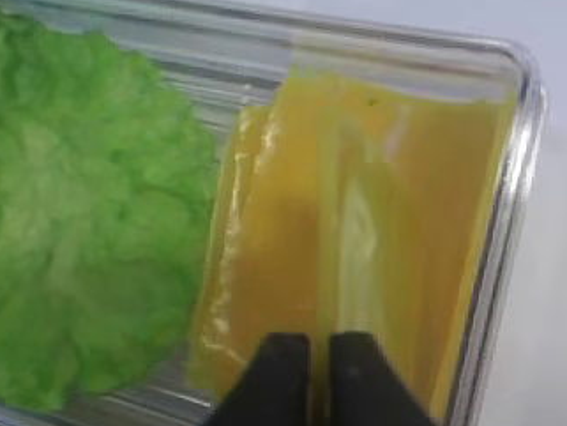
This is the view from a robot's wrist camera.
Q1. What's farther from the viewpoint: pixel (359, 122) or pixel (59, 253)?
Options: pixel (359, 122) | pixel (59, 253)
A1. pixel (59, 253)

Q2. Need the camera-distance difference: pixel (186, 327) minus pixel (435, 241).
Options: 0.13 m | 0.04 m | 0.08 m | 0.05 m
A2. 0.05 m

Q3. Which is closer to the camera if you compare pixel (477, 177) and pixel (525, 389)?
Options: pixel (477, 177) | pixel (525, 389)
A3. pixel (477, 177)

Q4. In this picture, how far from the camera is pixel (370, 108)?
Options: 0.23 m | 0.13 m
A4. 0.23 m

